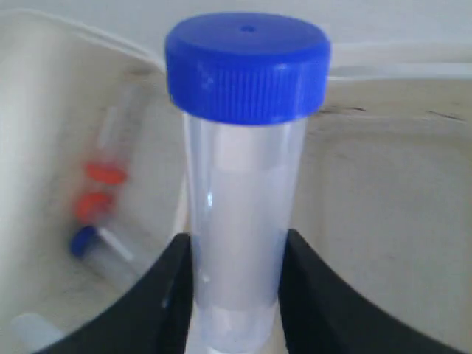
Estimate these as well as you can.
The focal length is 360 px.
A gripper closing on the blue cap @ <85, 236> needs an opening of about 2 centimetres.
